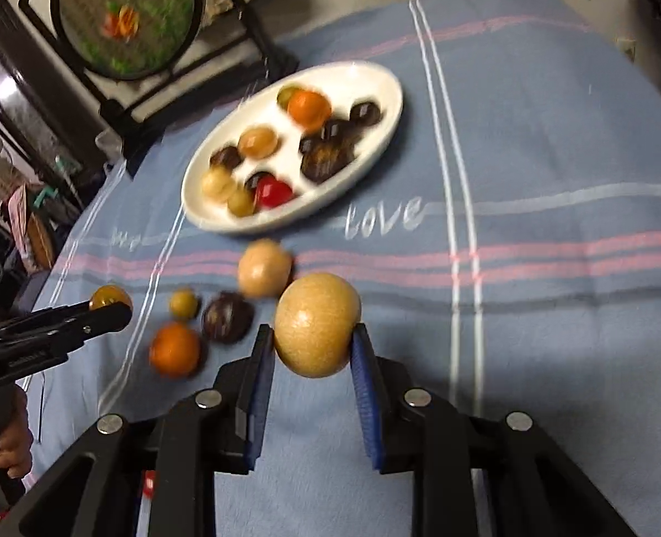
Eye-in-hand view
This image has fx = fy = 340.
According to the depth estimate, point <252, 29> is 15.0 in from the camera.
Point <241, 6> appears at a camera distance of 14.0 in.
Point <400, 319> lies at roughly 7.7 in from the camera.
